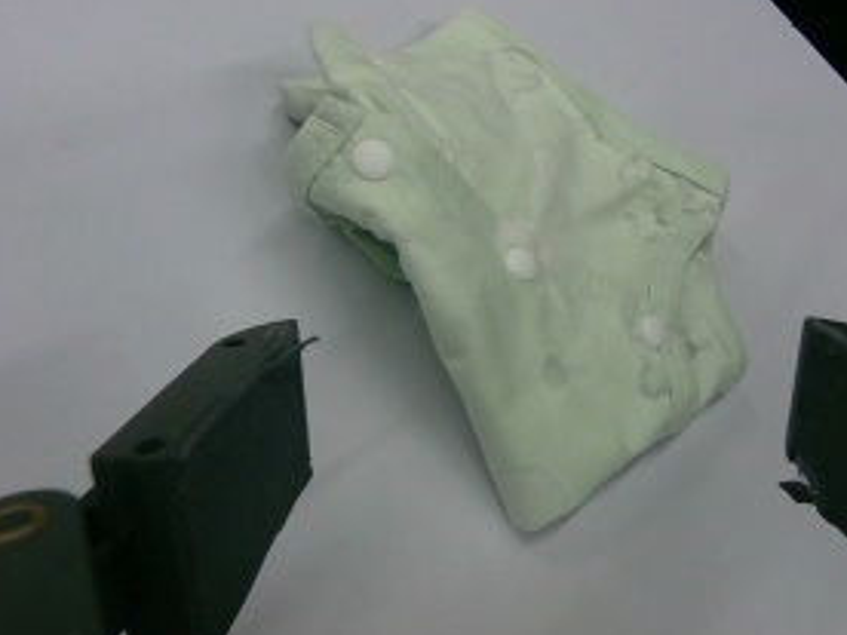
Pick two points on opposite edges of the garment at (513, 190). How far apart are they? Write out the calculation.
Physical span ≈ 14.8 cm
Endpoints: (417, 43), (672, 433)
Span in the image = √((672 - 417)² + (433 - 43)²) = 466 px
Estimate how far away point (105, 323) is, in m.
0.147
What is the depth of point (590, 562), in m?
0.172
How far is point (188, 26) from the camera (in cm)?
19.3
